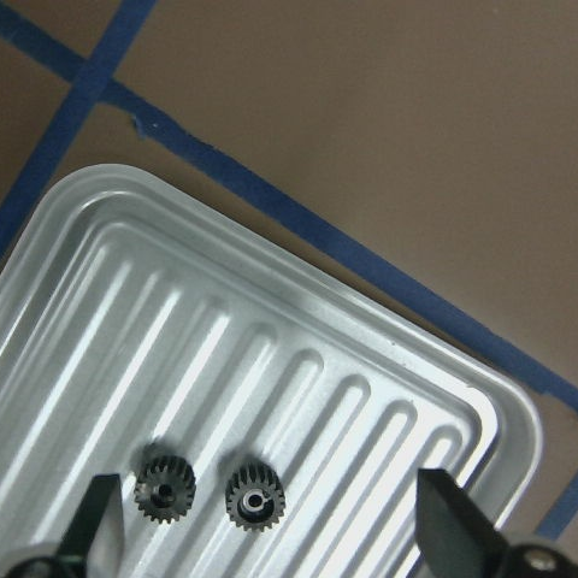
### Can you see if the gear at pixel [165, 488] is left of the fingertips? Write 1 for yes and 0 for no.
1

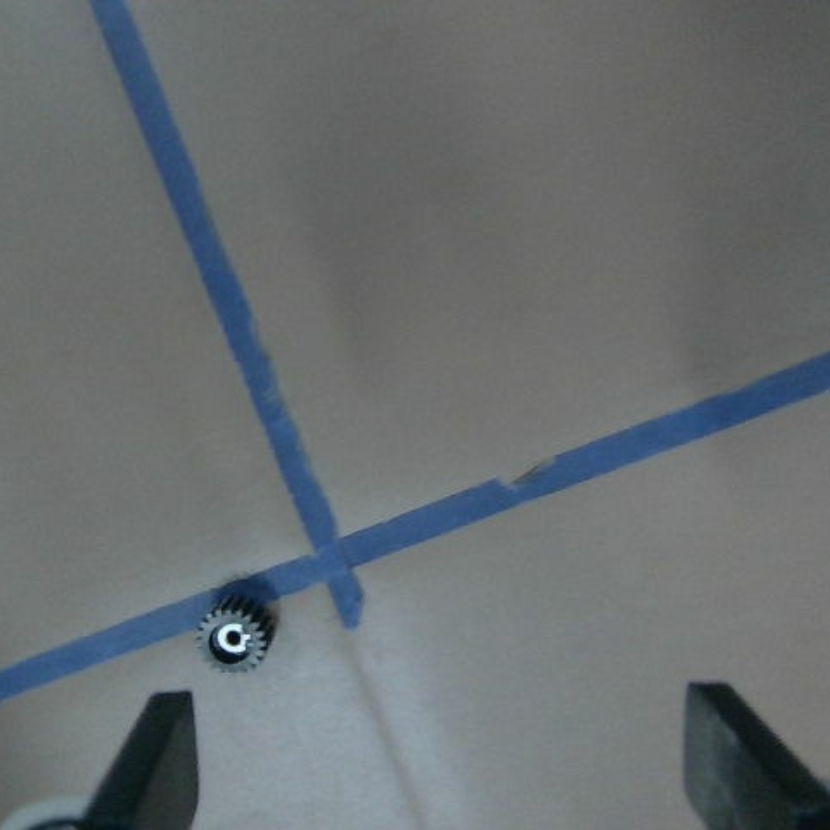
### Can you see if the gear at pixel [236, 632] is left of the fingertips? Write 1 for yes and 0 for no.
1

